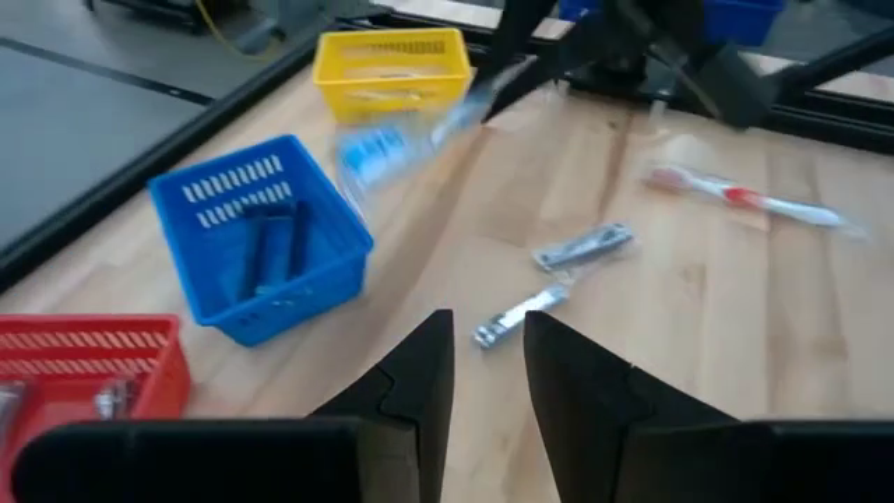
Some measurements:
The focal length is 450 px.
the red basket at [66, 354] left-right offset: left 24 cm
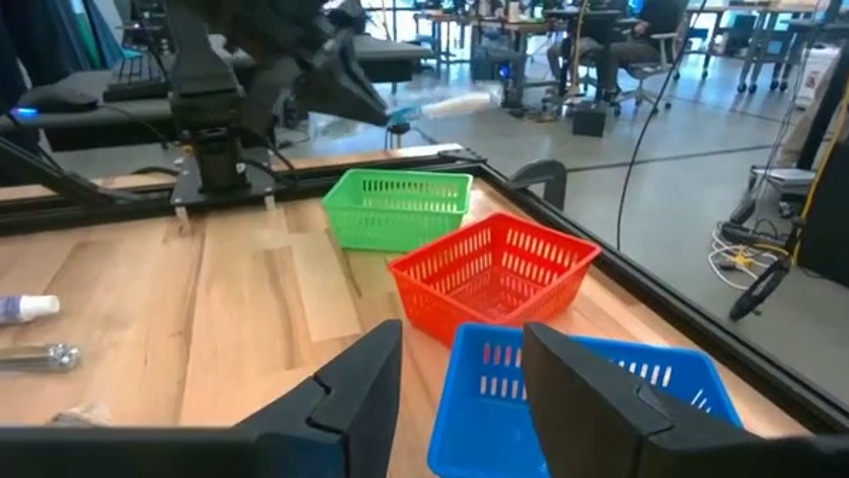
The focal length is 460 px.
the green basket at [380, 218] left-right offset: left 6 cm
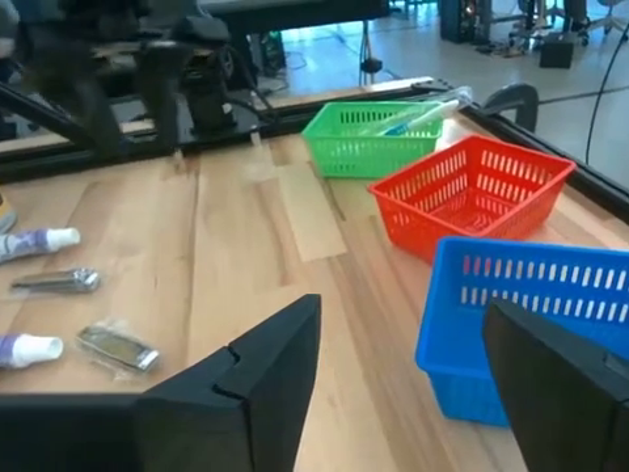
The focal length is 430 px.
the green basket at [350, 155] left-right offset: left 3 cm
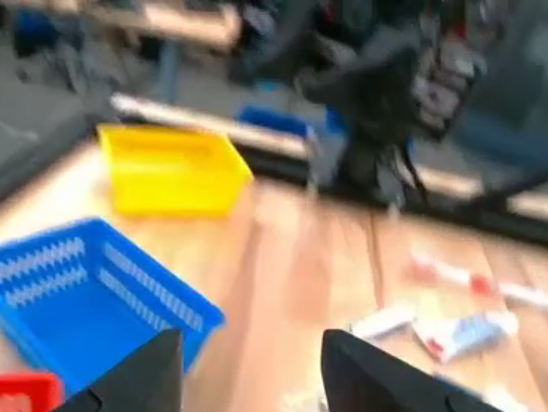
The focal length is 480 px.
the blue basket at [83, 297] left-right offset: left 12 cm
